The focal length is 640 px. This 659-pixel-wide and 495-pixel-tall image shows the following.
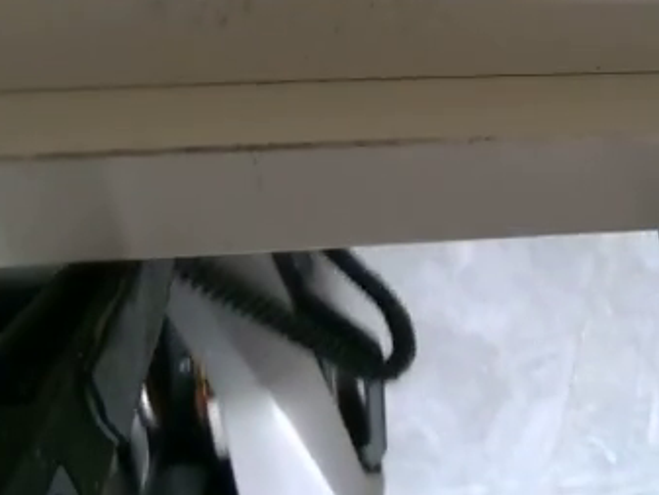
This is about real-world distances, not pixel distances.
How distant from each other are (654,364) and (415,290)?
1.353ft

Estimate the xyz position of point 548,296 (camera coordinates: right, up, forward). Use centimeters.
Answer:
(30.1, -6.8, 85.9)

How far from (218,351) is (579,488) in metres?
0.831

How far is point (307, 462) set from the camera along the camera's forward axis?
605mm

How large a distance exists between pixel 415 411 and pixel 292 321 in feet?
1.628

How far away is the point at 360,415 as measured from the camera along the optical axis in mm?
621

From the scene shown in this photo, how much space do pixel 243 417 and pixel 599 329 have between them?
1.871ft

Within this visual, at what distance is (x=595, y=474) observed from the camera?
106.3cm

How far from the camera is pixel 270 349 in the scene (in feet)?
1.768

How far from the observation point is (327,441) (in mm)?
602

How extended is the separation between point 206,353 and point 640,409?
0.775 metres

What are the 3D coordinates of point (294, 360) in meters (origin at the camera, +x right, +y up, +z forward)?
(-0.030, -0.097, 0.553)

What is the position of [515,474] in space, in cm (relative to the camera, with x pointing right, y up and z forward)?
(30.9, -37.9, 105.1)

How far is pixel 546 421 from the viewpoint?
3.241ft

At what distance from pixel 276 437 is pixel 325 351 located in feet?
0.332

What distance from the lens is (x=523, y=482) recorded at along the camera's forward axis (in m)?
1.061

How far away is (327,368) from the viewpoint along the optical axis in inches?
22.47

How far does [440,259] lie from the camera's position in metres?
0.809
